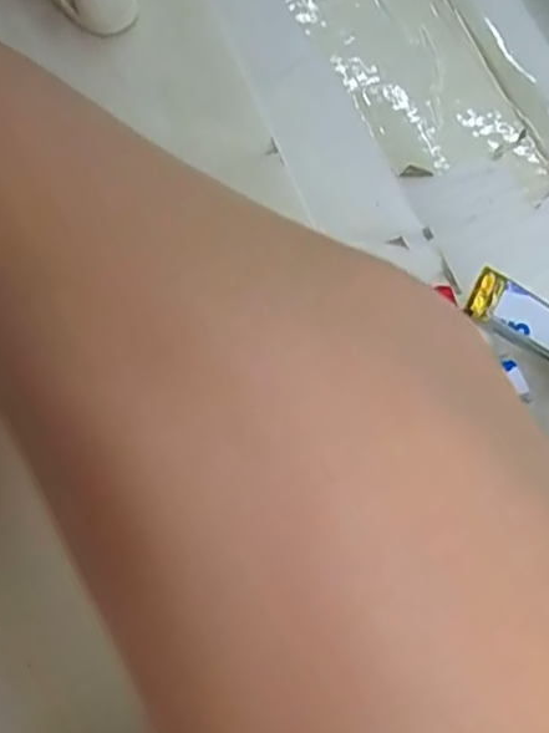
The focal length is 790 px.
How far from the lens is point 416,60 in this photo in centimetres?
24.3

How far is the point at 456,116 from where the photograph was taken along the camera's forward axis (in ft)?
0.771

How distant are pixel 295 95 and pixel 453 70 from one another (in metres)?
0.051

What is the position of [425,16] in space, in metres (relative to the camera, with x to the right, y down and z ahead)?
(0.049, -0.113, 0.248)

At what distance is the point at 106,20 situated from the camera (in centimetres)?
25.6

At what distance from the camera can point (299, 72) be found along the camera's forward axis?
24.5 centimetres

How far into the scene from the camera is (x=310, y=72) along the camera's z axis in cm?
24.4

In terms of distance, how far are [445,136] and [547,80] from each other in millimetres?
39

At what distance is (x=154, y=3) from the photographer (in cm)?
25.9

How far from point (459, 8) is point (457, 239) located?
0.277ft

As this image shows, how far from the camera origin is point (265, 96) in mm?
247

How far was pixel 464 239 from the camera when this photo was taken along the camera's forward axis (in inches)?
8.80

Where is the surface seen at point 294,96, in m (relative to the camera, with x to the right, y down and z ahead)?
(0.007, -0.084, 0.244)

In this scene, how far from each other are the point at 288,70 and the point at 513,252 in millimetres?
92

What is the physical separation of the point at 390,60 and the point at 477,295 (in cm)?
9.3

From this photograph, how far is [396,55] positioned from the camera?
243mm

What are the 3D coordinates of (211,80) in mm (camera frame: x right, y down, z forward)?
(-20, -91, 250)

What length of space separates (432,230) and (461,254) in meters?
0.011
